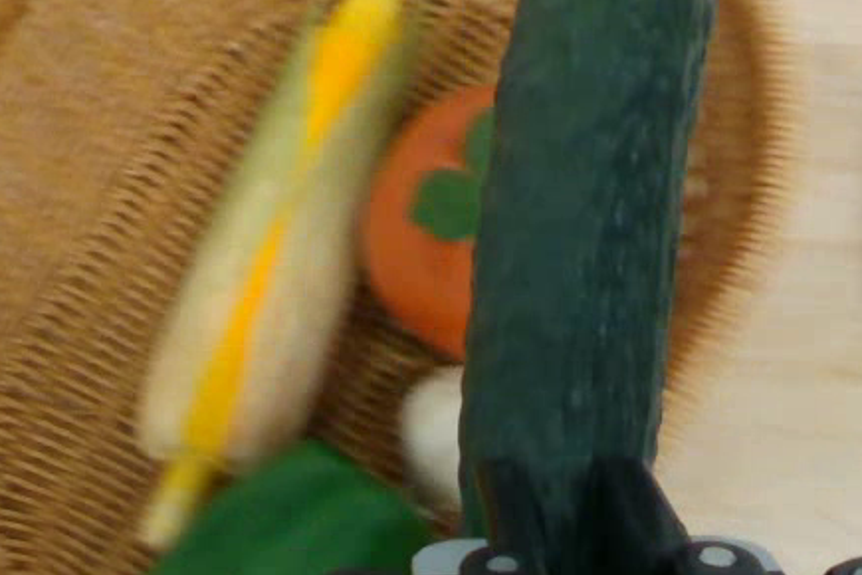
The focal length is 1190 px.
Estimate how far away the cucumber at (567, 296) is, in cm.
19.7
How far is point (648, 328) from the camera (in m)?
0.20
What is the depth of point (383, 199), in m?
0.36
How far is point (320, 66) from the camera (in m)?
0.40
